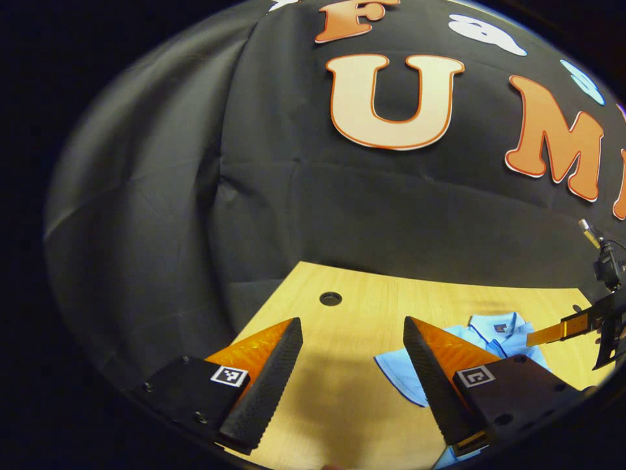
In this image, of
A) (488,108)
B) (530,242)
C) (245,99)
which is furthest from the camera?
(245,99)

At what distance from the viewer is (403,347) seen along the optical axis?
322 mm

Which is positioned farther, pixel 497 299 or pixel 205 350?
pixel 205 350

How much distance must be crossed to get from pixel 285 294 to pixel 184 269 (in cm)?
28.2

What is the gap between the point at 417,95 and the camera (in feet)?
1.10

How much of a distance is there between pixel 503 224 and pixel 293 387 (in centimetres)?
60.5

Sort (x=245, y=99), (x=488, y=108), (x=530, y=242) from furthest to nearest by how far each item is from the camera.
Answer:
(x=245, y=99) → (x=530, y=242) → (x=488, y=108)

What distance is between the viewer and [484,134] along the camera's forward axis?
29.1 cm

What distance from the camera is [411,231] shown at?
0.48m

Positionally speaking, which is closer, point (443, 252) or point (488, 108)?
point (488, 108)

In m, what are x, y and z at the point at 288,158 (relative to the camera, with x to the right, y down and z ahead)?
(-0.076, -0.241, 0.552)

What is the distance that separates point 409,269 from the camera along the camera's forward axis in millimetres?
532

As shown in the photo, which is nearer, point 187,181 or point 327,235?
point 187,181

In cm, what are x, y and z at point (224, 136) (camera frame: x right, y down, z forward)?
(-26.9, -31.4, 50.2)

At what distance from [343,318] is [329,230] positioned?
27.6 cm

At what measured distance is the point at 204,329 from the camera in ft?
1.71

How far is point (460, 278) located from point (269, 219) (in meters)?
0.59

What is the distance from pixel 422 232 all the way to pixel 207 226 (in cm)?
57.2

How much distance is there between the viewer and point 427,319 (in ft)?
1.25

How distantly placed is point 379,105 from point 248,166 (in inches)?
15.29

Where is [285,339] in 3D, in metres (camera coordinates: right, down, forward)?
(-0.021, 0.075, 0.119)

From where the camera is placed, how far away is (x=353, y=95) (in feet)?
1.35

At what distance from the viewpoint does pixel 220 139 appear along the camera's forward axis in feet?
1.65
